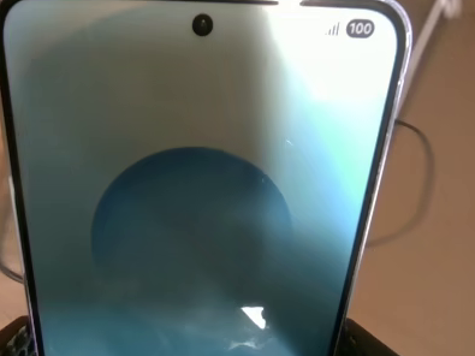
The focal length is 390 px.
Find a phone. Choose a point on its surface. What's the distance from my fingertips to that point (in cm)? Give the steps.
Where the fingertips would meet: pixel (181, 337), depth ~ 9.5 cm
Phone: pixel (197, 98), depth ~ 6.8 cm
Forward = object depth - fingertip depth = 6.8 - 9.5 = -2.7 cm
Right of the fingertips ~ 0.3 cm
Down from the fingertips ~ -5.1 cm
Distance = sqrt(forward**2 + right**2 + down**2) = sqrt((-2.7)**2 + 0.3**2 + (-5.1)**2) = 5.8 cm
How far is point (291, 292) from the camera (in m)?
0.08
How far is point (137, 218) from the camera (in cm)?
7.7
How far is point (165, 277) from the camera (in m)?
0.08
